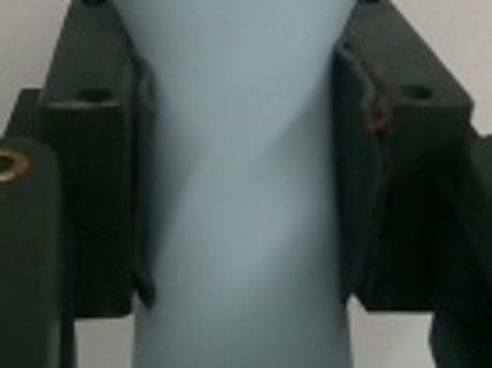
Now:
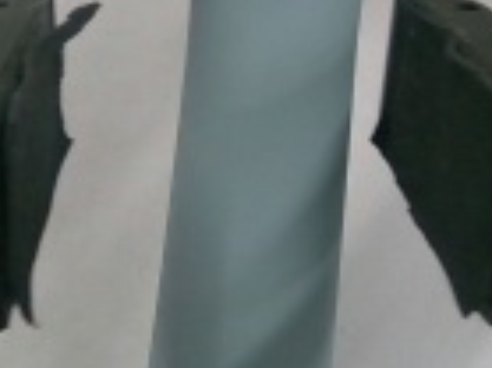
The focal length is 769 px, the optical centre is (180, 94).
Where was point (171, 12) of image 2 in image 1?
out of view
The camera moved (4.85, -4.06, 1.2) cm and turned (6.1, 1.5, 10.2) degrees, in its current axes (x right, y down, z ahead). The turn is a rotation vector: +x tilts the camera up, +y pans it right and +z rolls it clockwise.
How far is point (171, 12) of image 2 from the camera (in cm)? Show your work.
In image 1: out of view, so can't triangulate
Depth ≈ 19.8 cm
